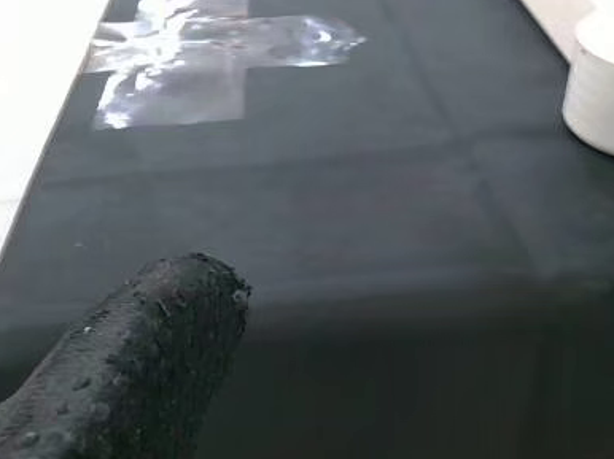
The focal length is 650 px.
camera range to the point at (560, 423) = 21 centimetres
far object the point at (188, 69) vs the point at (560, 348) = the point at (188, 69)
camera depth of the point at (131, 219) = 22 centimetres
sensor-to-point at (528, 420) distance = 20 centimetres
3D distance between the point at (528, 420) and the point at (188, 69) = 20 centimetres
